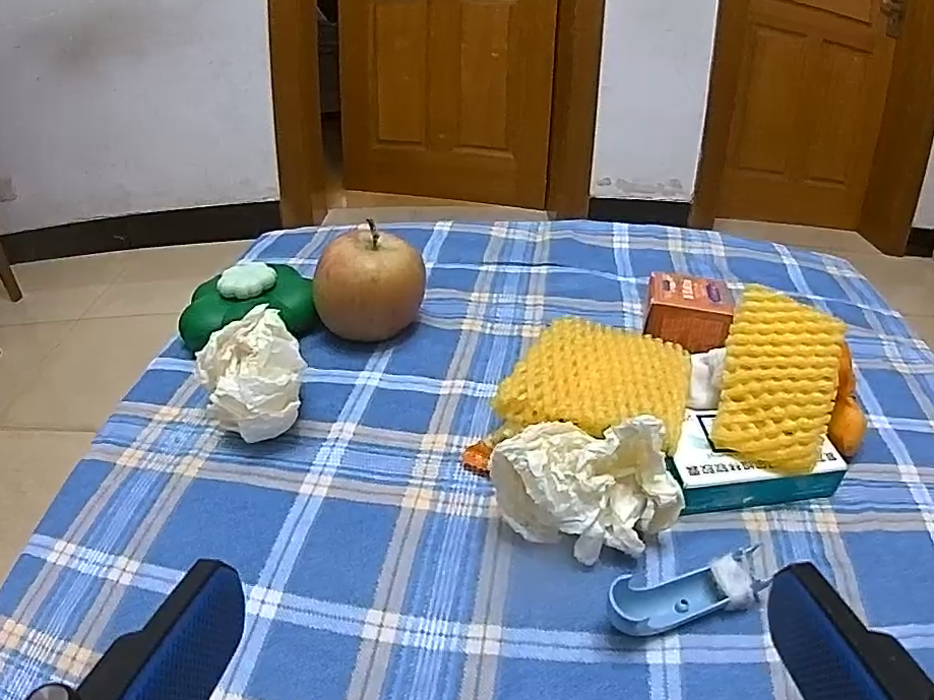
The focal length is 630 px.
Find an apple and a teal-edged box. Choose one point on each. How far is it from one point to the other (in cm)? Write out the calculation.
Apple: at (369, 287), depth ≈ 34.1 cm
Teal-edged box: at (759, 481), depth ≈ 26.2 cm
Gap in the image plane ≈ 21.4 cm
Depth gap = 34.1 - 26.2 = 7.9 cm
Distance = √(gap in the image plane² + depth gap²) = √(21.4² + 7.9²) = 22.8 cm
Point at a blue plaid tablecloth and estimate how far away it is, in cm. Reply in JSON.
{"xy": [418, 680], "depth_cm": 19.7}
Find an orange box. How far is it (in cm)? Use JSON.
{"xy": [687, 309], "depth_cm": 33.8}
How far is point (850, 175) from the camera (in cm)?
214.1
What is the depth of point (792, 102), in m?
1.96
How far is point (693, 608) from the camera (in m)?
0.22
